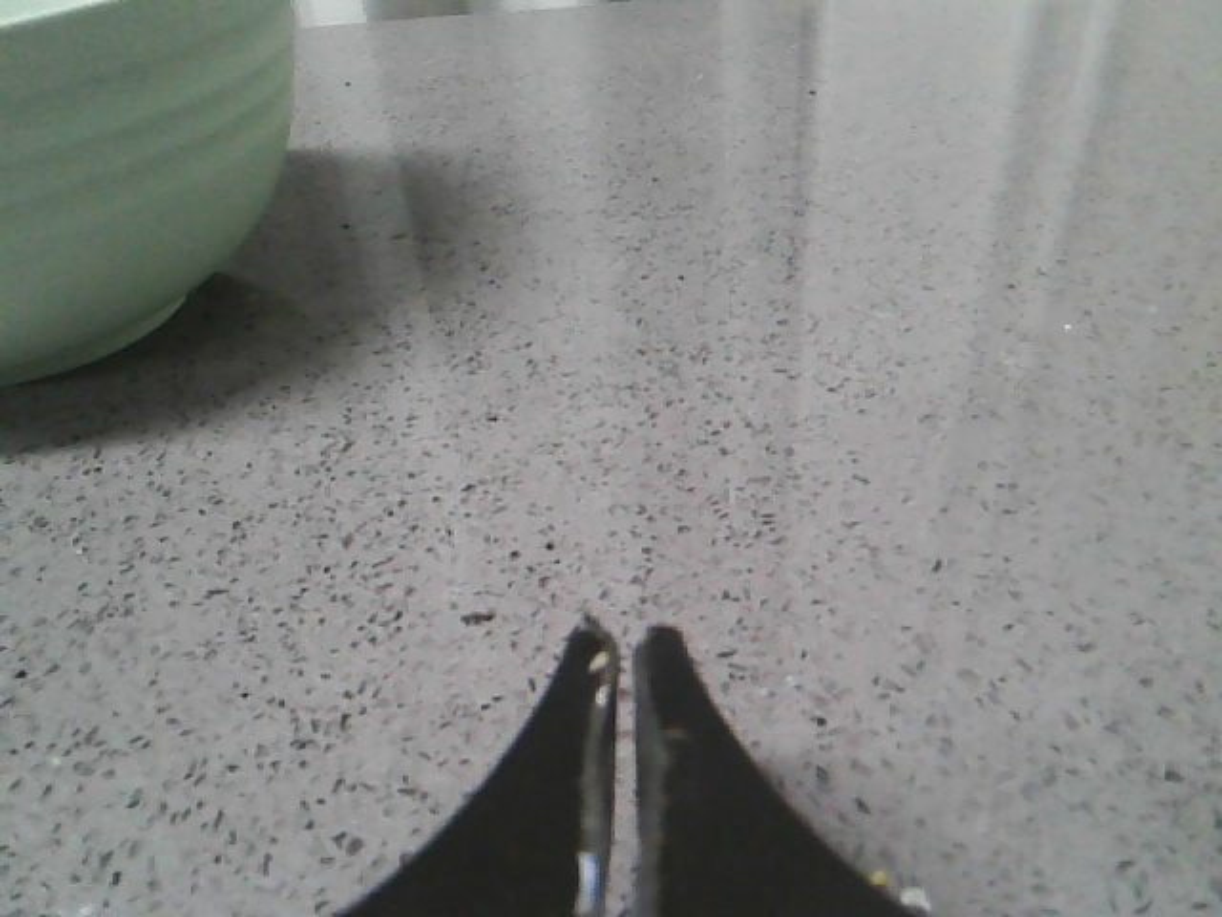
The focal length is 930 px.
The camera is 13.1 cm above the work surface.
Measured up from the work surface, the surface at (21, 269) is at 4.6 cm.
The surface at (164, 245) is 3.9 cm above the work surface.
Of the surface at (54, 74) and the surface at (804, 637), the surface at (804, 637) is lower.
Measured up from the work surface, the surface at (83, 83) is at 8.1 cm.
